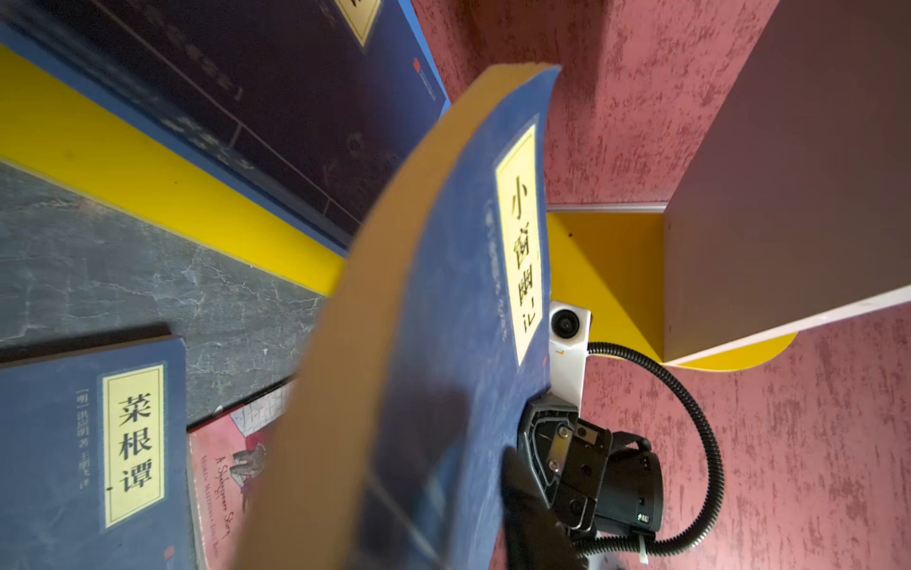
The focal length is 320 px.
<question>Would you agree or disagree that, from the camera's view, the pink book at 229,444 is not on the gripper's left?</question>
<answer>Disagree.</answer>
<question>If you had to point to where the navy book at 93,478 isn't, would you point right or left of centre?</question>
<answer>Right.</answer>
